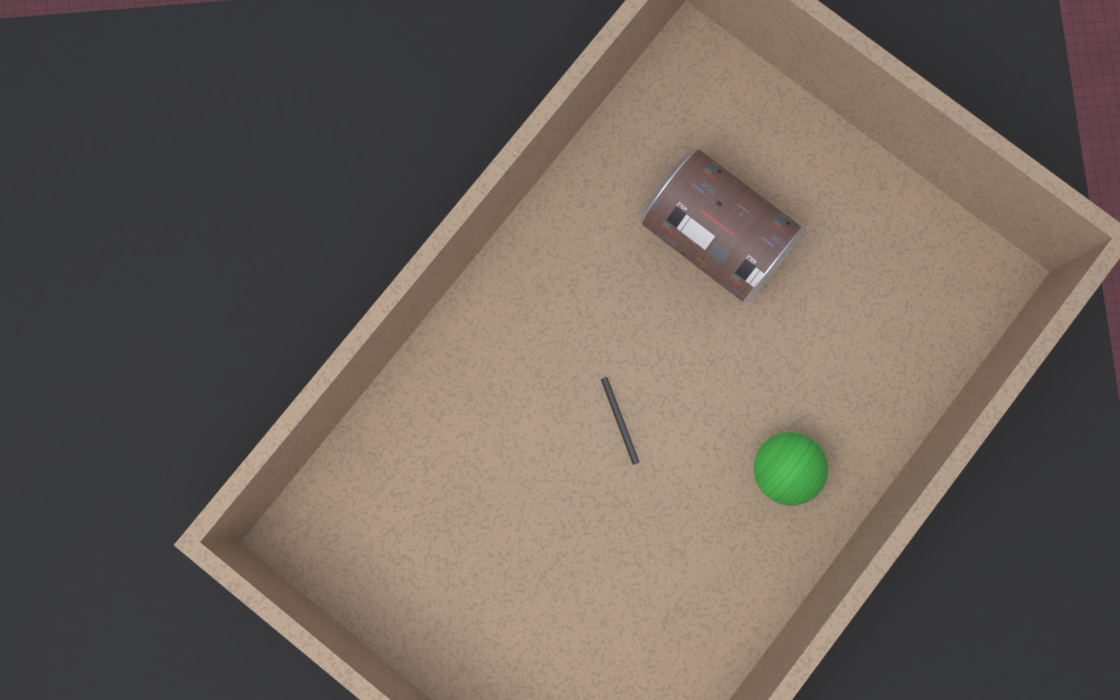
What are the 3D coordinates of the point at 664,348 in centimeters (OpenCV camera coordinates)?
(8.4, -0.1, 102.7)

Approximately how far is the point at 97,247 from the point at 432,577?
0.384 metres

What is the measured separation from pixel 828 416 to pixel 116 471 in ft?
1.865

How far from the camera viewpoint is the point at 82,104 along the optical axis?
105.9 cm

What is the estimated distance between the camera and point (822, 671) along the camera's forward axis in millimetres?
993

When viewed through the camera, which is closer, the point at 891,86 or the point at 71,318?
the point at 891,86

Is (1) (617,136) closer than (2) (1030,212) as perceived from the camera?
No

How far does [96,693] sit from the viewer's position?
0.988 metres

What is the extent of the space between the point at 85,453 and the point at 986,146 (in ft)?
2.405

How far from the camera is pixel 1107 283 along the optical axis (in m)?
1.684

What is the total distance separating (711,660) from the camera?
3.251 feet

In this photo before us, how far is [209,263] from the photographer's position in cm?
103.9

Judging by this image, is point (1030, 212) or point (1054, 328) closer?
point (1054, 328)

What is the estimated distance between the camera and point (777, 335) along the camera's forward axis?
102.9cm

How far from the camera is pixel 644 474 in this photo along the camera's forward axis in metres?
1.012

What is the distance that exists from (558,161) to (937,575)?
0.449 m

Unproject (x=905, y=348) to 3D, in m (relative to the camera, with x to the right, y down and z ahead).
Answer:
(0.278, -0.001, 1.028)

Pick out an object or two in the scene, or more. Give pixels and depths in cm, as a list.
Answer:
- can (720, 225): 96.8 cm
